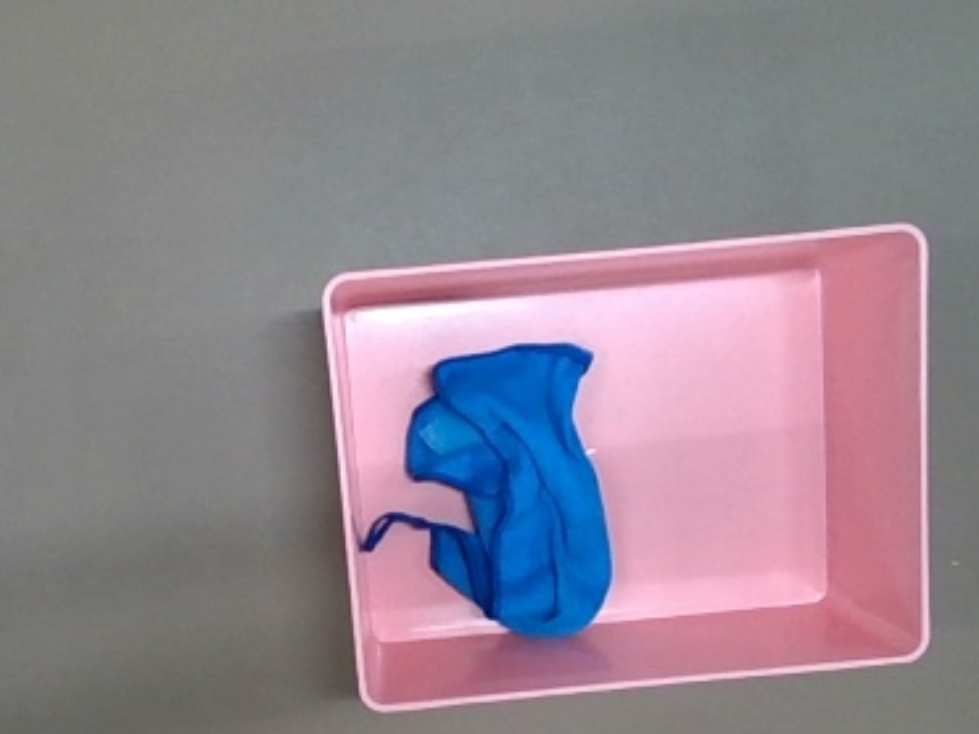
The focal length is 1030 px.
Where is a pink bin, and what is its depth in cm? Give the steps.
Position in the image: (753, 392)
Edges: (345, 494), (923, 443)
Size in pixels = √((923 - 345)² + (494 - 443)²) = 580 px
True size ≈ 33.6 cm
Depth = focal length × true size / size in pixels = 1030 × 33.6 / 580 = 59.7 cm
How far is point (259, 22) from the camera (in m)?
0.609
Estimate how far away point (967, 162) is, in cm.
62.3
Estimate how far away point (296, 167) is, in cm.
62.2
